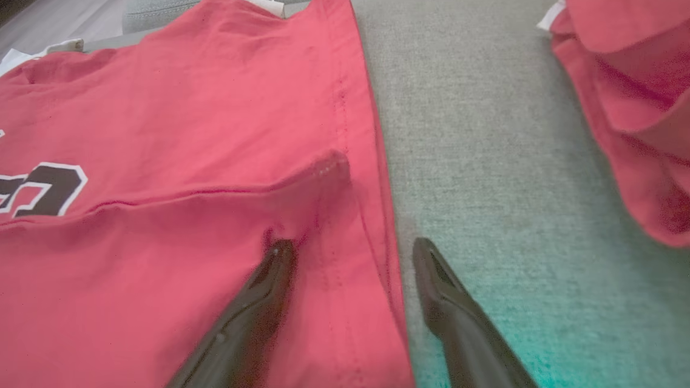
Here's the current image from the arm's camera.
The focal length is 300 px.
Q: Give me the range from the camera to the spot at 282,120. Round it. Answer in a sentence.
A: Relative to the camera, the spot at 282,120 sits at a depth of 14 cm.
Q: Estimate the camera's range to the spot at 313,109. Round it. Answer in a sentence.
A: The z-distance from the camera to the spot at 313,109 is 14 cm.
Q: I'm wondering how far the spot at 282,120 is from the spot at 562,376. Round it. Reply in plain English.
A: Straight-line distance, the spot at 562,376 to the spot at 282,120: 14 cm.
